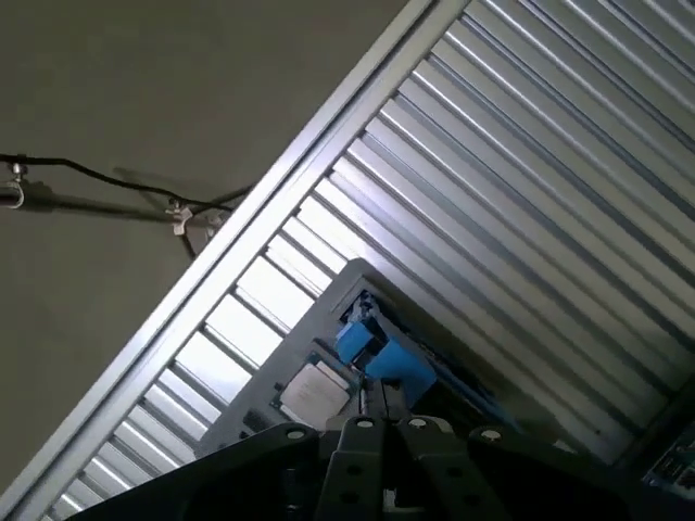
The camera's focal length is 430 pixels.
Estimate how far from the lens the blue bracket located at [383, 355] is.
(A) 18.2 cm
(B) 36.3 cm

(A) 18.2 cm

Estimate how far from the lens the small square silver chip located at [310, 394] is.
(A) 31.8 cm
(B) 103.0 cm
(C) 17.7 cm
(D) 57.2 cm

(A) 31.8 cm

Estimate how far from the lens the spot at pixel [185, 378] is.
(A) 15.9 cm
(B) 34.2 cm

(B) 34.2 cm

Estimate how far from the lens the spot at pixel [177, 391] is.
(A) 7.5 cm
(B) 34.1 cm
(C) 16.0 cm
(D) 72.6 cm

(B) 34.1 cm

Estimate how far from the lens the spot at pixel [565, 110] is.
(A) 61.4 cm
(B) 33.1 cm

(B) 33.1 cm

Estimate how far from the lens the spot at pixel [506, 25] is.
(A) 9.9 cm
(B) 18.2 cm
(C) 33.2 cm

(C) 33.2 cm

